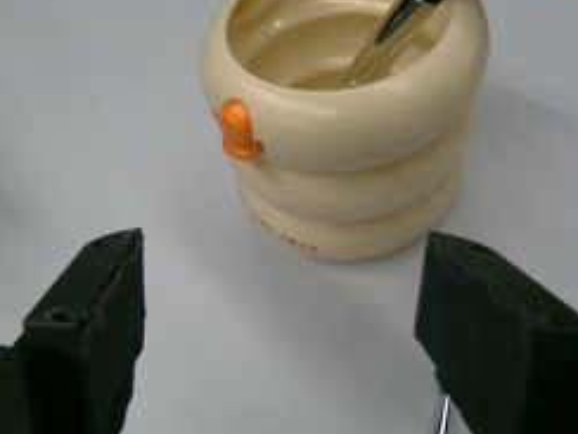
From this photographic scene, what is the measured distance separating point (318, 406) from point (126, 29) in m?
0.292

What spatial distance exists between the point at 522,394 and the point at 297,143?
4.44 inches

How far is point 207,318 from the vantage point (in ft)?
0.776

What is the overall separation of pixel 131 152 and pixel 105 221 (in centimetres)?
4.8

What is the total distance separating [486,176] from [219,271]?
0.442 feet

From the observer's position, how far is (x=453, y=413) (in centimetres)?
20.2

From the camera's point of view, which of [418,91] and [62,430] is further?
[418,91]

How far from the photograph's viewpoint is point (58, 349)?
65mm

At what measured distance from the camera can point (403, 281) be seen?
0.233 m

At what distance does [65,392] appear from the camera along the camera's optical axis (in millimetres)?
66

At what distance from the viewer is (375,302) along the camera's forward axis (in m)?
0.230

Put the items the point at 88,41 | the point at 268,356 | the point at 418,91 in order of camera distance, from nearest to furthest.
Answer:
the point at 418,91 → the point at 268,356 → the point at 88,41

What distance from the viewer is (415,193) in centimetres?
20.3

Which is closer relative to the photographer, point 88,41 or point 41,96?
point 41,96

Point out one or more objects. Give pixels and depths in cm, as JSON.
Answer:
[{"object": "holder", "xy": [344, 122], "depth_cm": 16.7}]

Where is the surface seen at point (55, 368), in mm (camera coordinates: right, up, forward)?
(-31, -20, 65)

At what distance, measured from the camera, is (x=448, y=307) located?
0.093 m

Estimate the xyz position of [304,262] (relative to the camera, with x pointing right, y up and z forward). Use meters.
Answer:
(0.007, -0.021, 0.244)
